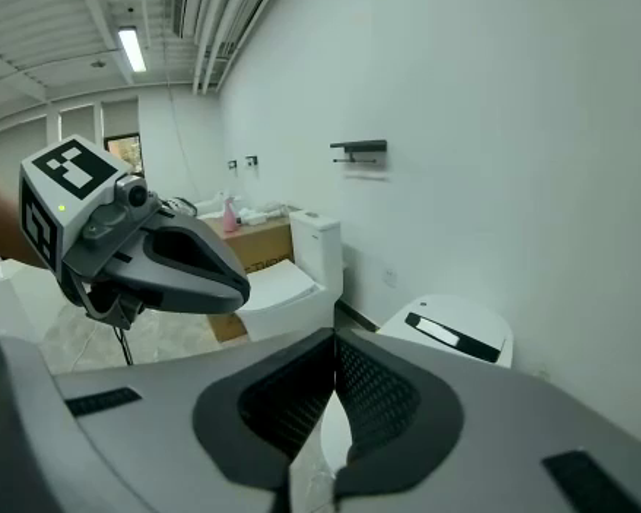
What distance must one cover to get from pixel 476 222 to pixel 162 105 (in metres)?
5.25

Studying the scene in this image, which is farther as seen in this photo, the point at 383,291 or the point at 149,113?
the point at 149,113

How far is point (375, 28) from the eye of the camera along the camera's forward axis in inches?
25.34

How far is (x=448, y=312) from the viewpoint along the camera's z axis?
0.68 meters

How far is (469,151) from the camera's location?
1.890 feet

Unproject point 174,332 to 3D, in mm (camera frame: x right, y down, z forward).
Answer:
(-1048, 573, 1451)

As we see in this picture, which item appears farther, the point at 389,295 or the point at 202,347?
the point at 202,347

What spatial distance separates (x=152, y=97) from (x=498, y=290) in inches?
219.17

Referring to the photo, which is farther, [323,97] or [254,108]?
[254,108]

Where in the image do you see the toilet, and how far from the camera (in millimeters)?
(450, 332), 613 millimeters

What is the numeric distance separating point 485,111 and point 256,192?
2568mm

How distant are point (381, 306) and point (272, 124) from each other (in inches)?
68.98

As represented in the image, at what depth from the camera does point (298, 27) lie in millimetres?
1048

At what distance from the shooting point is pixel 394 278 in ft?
3.48

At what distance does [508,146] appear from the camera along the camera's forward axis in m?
0.47

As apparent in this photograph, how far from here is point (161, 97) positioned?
10.285ft

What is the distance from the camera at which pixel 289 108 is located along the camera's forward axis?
1.44m

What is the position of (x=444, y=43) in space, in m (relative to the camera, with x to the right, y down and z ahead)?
(0.420, -0.713, 0.471)
